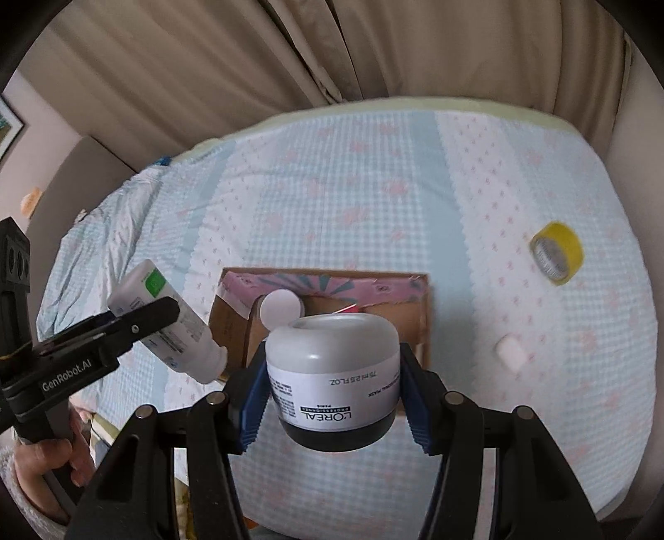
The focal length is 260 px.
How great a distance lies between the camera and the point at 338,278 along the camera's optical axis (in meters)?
0.335

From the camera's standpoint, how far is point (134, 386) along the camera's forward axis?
0.484 meters

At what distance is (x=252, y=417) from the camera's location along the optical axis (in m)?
0.076

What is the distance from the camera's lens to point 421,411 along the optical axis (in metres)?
0.073

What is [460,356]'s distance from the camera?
33.1 cm

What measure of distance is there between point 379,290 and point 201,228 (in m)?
0.492

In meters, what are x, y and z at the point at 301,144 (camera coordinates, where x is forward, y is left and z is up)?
(0.584, 0.080, 0.354)

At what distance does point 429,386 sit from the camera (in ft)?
0.265

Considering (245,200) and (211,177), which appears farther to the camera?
(211,177)

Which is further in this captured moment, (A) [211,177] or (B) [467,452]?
(A) [211,177]

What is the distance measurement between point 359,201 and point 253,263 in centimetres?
24.2

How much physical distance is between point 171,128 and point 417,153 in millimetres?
939

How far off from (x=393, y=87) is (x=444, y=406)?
2.821ft

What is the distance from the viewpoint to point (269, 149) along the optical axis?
2.025 ft

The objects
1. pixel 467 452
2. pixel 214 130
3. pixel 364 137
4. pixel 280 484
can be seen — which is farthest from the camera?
pixel 214 130

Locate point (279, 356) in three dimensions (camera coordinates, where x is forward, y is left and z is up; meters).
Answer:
(0.088, 0.019, -0.026)

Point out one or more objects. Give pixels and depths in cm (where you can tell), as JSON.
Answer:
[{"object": "checked bedspread", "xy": [353, 187], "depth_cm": 48.9}, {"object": "white-capped container", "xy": [280, 308], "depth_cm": 38.0}, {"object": "small white block", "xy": [513, 353], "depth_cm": 30.2}, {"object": "yellow tape roll", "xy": [556, 254]}]

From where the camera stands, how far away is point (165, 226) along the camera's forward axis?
25.68 inches
